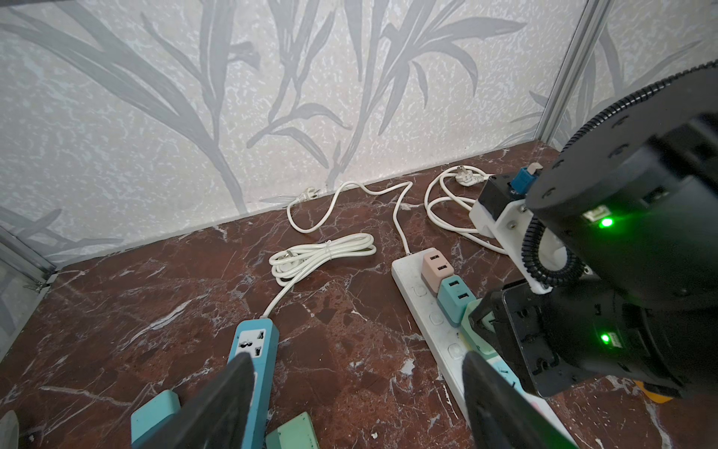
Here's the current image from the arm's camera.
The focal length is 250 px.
Should the gripper head left in the camera's view if it wants to get sideways closer to the beige plug at pixel (437, 268)?
A. no
B. yes
A
Which side of the blue power strip at pixel (255, 340), left or right as the camera sees it, would you poke so that it slides farther from the teal plug at pixel (454, 293)?
A. left
B. right
B
